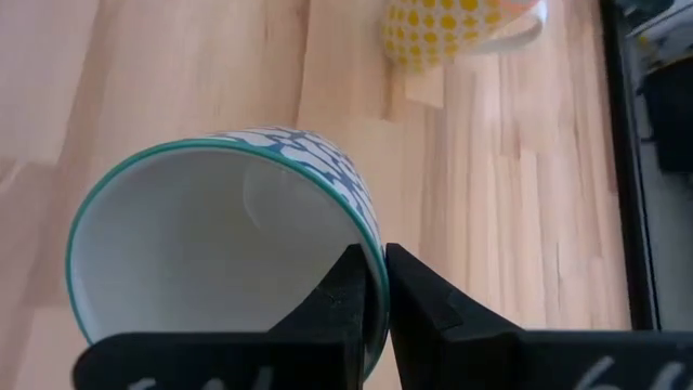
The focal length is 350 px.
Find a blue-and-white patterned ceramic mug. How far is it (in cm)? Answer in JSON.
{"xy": [218, 223], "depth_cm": 12.9}
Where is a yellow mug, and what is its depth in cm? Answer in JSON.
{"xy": [434, 28], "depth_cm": 25.4}
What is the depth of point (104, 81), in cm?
21.9
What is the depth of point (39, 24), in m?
0.210
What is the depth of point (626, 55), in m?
0.431
